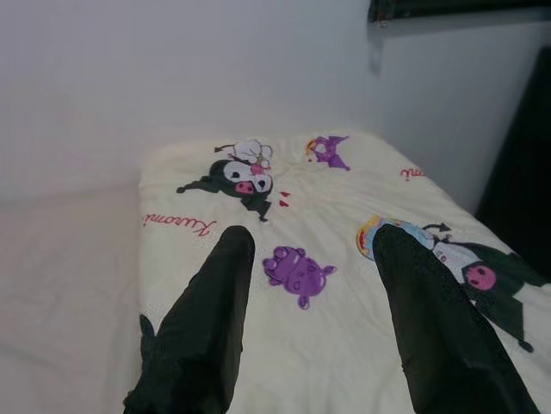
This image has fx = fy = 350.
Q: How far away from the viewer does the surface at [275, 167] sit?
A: 829 millimetres
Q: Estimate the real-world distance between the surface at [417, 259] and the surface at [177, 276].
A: 522 millimetres
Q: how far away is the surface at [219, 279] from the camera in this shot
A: 76 millimetres
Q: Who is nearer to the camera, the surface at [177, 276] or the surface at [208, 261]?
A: The surface at [208, 261]
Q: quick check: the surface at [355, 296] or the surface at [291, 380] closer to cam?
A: The surface at [291, 380]
